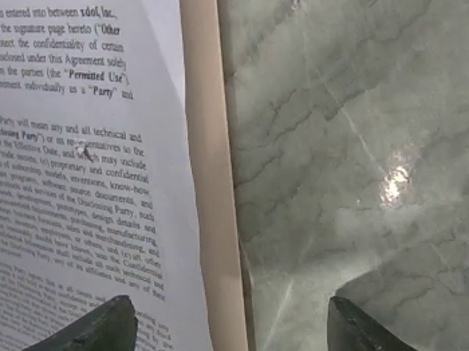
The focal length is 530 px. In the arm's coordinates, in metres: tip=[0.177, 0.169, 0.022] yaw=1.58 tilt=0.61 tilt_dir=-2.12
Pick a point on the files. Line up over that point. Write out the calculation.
Files: pixel (11, 129)
Spot straight below the gripper: (258, 282)
Gap right in the image ~ -0.100 m
Gap up in the image ~ 0.032 m
Image right, in the arm's axes = (cos(yaw), sin(yaw)) = (cos(1.58), sin(1.58)) = (-0.009, 1.000)
Image up, in the arm's axes = (-sin(yaw), cos(yaw)) = (-1.000, -0.009)
Move = gap right * image right + gap up * image up = -0.100 * (-0.009, 1.000) + 0.032 * (-1.000, -0.009) = (-0.031, -0.100) m
Goal = tip + move = (0.177, 0.169) + (-0.031, -0.100) = (0.146, 0.069) m
Distance to move = sqrt((-0.031)**2 + (-0.100)**2) = 0.105 m
Lined up to begin with (within 0.02 m)? 0.105 >= 0.02, so no
